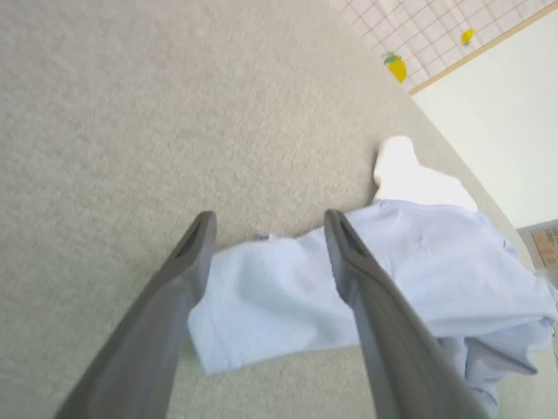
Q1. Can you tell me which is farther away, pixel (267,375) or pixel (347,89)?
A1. Pixel (347,89)

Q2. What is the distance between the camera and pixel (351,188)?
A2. 24.8 centimetres

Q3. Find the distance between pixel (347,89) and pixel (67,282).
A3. 28.7 centimetres

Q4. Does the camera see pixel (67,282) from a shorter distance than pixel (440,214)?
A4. Yes

